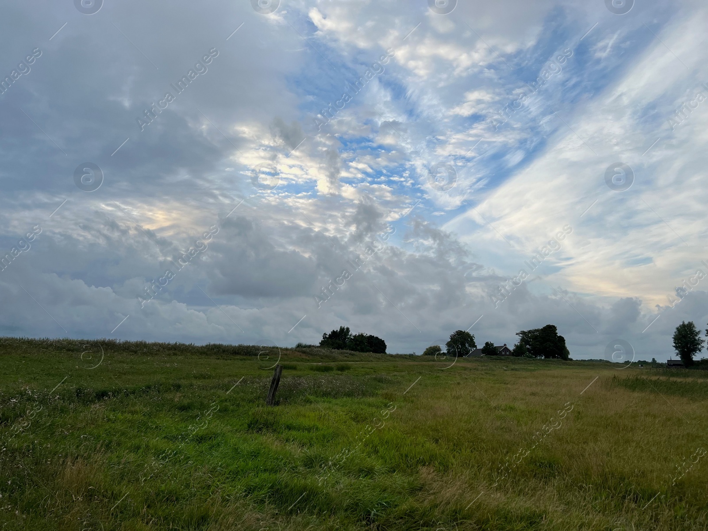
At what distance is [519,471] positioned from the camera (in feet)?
31.5

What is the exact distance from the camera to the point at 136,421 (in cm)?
1148

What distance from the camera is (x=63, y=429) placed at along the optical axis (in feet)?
31.3

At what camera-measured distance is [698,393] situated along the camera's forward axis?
22734mm

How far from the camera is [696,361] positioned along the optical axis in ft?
195

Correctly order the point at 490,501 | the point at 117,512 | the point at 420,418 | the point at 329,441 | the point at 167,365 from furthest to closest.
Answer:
the point at 167,365 > the point at 420,418 > the point at 329,441 > the point at 490,501 > the point at 117,512

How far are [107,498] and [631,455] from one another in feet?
38.9

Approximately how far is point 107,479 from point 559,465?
997cm

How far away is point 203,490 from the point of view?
23.4ft

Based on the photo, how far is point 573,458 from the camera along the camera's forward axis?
10211 millimetres

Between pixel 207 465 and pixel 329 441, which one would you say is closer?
pixel 207 465

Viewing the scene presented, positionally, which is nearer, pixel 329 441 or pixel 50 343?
pixel 329 441

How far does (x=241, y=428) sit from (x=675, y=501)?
10829mm

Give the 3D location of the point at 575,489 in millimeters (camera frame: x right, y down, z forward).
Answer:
(4824, 4862, 8648)

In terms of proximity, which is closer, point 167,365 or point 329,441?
point 329,441

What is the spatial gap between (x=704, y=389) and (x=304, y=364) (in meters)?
30.7

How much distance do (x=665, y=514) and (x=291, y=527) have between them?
23.0ft

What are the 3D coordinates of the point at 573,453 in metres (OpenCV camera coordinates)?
(5.85, 5.01, 10.59)

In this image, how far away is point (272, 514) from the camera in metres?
6.75

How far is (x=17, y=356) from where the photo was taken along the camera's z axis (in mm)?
27047

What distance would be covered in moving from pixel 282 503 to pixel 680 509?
784 centimetres

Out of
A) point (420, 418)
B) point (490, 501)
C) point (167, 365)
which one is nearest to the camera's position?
point (490, 501)

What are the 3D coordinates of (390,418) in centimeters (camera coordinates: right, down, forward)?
(134, 553, 1438)
